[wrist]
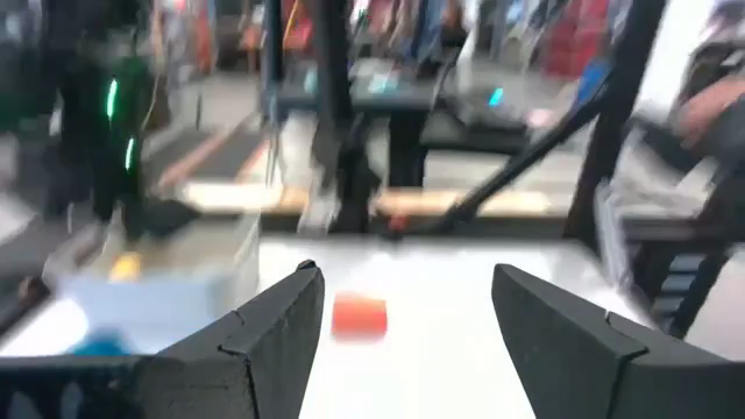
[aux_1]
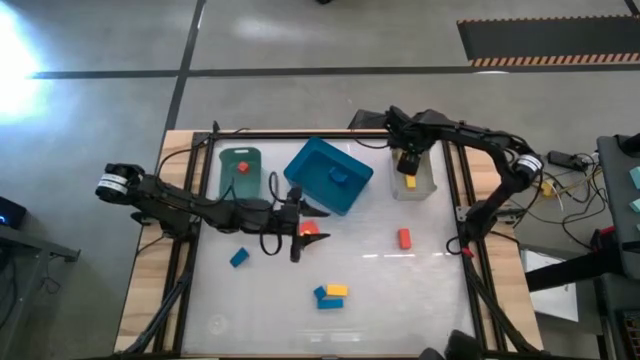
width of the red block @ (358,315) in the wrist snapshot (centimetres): 5.9
